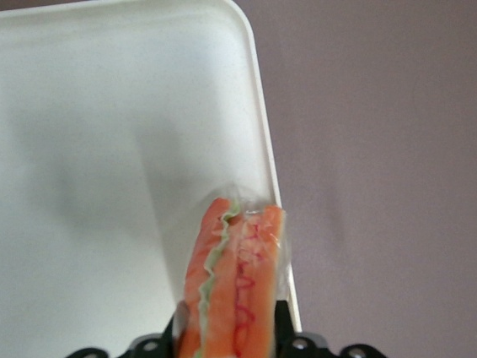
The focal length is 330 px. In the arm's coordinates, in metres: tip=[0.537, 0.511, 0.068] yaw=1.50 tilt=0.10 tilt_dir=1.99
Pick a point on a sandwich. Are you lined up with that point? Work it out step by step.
Sandwich: pixel (233, 283)
Where the gripper would land: (236, 314)
Error right in the image ≈ -0.001 m
Error up in the image ≈ 0.022 m
Image right, in the arm's axes = (cos(yaw), sin(yaw)) = (cos(1.50), sin(1.50)) = (0.071, 0.997)
Image up, in the arm's axes = (-sin(yaw), cos(yaw)) = (-0.997, 0.071)
Move = error right × image right + error up × image up = -0.001 × (0.071, 0.997) + 0.022 × (-0.997, 0.071) = (-0.022, 0.001) m
New position = tip + move = (0.537, 0.511) + (-0.022, 0.001) = (0.515, 0.512) m
Distance to move = √((-0.022)² + 0.001²) = 0.022 m
Lined up (within 0.02 m)? 0.022 ≥ 0.02, so no
